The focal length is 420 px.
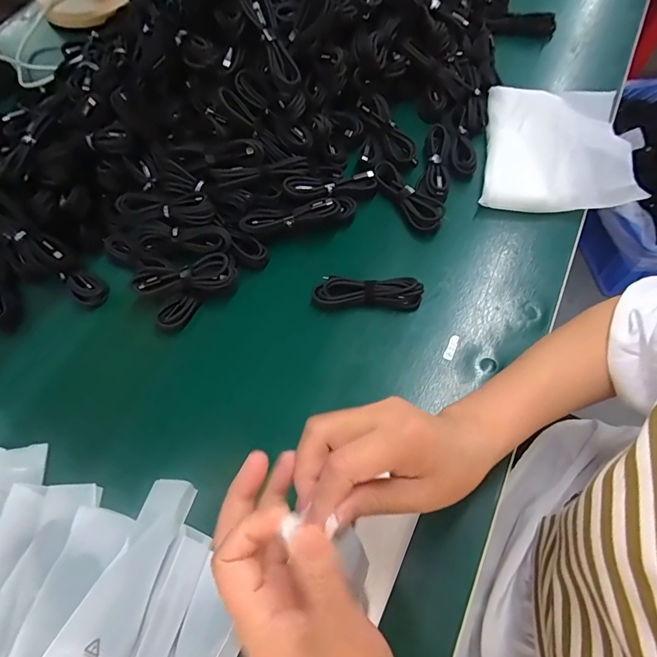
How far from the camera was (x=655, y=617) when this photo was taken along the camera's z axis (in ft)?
0.704

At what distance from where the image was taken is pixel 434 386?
1.359 ft

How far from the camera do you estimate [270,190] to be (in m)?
0.510

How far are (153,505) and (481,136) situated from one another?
1.822ft

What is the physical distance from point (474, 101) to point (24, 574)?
0.691 m

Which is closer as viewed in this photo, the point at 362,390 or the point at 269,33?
the point at 362,390

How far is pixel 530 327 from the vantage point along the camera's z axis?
42.7 cm

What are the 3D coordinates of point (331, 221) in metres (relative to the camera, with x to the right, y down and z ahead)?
(0.006, -0.127, 0.502)

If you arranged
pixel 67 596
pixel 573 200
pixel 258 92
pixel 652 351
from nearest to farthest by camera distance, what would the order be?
pixel 652 351 < pixel 67 596 < pixel 573 200 < pixel 258 92

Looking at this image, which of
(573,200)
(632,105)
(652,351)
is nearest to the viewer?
(652,351)

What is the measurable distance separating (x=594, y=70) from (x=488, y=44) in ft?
0.505

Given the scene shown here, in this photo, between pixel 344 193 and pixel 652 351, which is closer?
pixel 652 351

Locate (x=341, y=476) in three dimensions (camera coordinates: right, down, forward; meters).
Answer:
(0.008, 0.079, 0.226)

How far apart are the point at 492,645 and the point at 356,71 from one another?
2.114 feet

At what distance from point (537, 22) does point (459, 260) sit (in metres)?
0.436

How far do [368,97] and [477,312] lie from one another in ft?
1.037

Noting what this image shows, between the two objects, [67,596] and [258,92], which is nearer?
[67,596]

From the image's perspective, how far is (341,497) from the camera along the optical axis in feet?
0.747

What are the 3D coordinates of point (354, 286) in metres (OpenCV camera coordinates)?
(0.030, -0.045, 0.456)

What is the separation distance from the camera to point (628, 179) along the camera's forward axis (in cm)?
43.5

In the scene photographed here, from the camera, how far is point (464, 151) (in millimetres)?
509

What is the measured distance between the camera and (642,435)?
0.823ft

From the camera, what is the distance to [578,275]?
1.280 m
